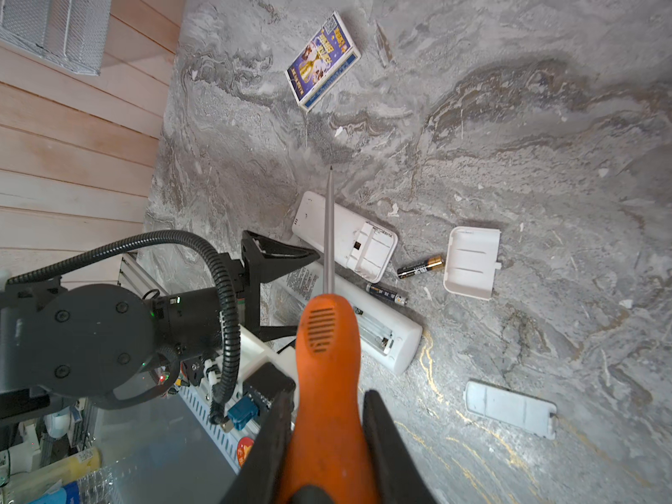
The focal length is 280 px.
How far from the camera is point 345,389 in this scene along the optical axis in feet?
0.265

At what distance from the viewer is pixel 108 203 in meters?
0.627

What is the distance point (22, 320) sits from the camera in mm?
141

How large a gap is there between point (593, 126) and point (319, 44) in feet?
0.924

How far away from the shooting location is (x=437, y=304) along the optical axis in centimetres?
26.8

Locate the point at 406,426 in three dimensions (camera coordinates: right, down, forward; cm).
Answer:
(6.7, 15.9, 27.8)

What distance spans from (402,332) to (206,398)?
1.178 ft

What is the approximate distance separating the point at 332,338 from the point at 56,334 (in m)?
0.162

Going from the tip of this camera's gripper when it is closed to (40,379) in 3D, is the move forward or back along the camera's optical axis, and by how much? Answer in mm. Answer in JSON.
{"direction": "forward", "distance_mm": 44}

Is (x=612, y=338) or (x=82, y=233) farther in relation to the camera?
(x=82, y=233)

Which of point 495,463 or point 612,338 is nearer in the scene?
point 612,338

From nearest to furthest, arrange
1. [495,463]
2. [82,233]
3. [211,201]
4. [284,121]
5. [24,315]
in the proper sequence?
[24,315] < [495,463] < [284,121] < [211,201] < [82,233]

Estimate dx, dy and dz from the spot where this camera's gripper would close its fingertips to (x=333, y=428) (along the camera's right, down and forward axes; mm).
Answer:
(5, -7, -22)

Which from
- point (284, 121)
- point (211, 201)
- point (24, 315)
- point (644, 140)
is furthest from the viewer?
point (211, 201)

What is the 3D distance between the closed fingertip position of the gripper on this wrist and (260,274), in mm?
158

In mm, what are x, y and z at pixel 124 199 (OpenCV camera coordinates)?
(-509, -118, 648)

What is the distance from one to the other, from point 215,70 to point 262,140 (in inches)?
7.78

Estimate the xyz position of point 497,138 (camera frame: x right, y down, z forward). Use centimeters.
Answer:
(13.6, -9.1, 24.6)

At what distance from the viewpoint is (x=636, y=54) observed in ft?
0.665

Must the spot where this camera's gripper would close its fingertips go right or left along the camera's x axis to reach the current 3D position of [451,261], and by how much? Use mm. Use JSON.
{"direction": "right", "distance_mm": 109}

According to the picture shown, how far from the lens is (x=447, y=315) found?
26.2cm

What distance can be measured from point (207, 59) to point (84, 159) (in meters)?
0.338

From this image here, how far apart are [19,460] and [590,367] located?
1565mm

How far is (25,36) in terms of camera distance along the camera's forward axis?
1.324 feet

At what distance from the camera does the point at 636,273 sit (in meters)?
0.199

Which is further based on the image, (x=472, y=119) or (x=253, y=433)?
(x=253, y=433)

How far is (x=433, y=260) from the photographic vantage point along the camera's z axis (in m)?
0.263
